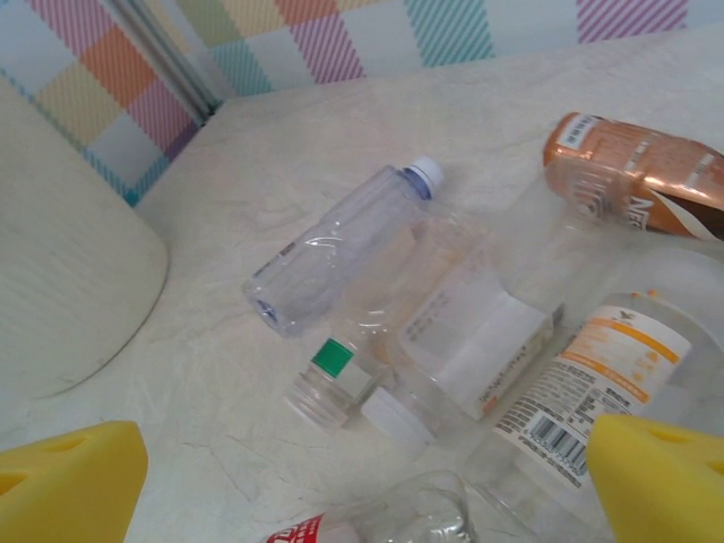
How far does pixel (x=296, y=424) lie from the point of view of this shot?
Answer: Its depth is about 30.8 centimeters.
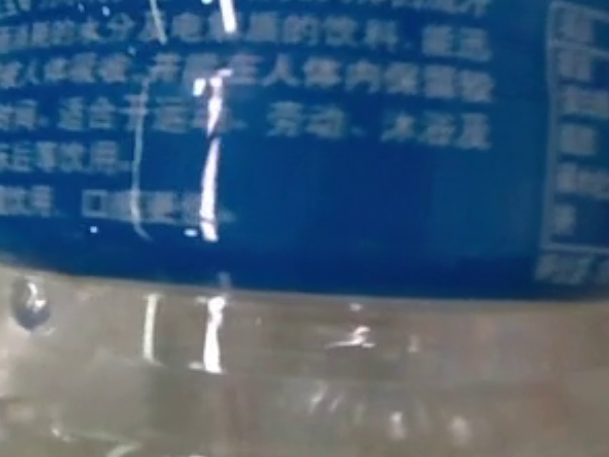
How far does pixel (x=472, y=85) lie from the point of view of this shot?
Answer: Its depth is about 6.1 centimeters.
